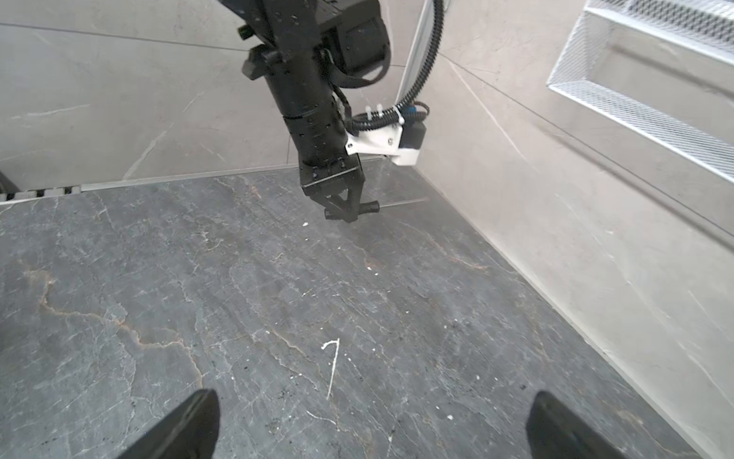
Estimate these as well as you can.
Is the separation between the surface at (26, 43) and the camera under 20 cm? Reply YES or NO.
NO
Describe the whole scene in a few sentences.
A black robot arm with a ribbed cable and a white part attached reaches down toward a dark grey, veined floor, holding a thin tool with a dark handle. Pale stone-look walls meet behind it, and a white perforated shelf is fixed to the wall on the right. Two blurry dark shapes show at the bottom edge, probably the jaws of the gripper carrying the camera.
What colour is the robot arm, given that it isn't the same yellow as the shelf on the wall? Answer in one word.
Black
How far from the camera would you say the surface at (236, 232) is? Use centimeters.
47.7 cm
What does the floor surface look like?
It is a dark grey stone-look surface with pale and brownish veins.
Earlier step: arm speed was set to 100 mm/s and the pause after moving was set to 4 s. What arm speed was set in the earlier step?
100 mm/s
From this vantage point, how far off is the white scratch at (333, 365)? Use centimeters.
37.3 cm
